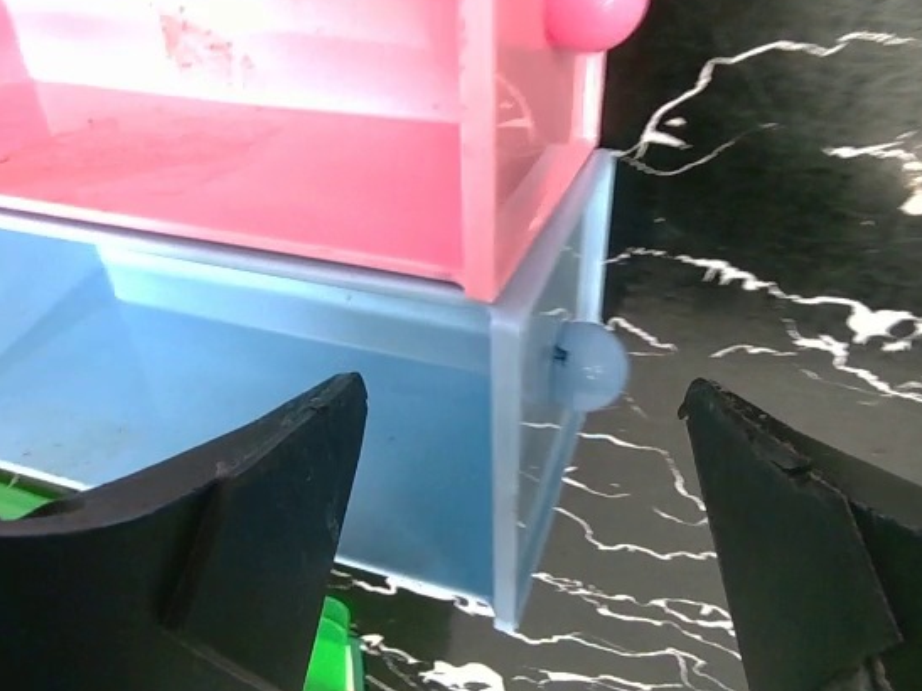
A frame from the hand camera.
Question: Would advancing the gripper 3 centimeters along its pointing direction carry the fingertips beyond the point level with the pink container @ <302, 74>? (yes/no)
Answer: No.

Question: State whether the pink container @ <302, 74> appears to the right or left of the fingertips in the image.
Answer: Left.

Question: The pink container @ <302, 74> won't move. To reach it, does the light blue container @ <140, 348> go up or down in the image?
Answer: Up.

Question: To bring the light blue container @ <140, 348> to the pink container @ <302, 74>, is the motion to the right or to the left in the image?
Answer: Right.

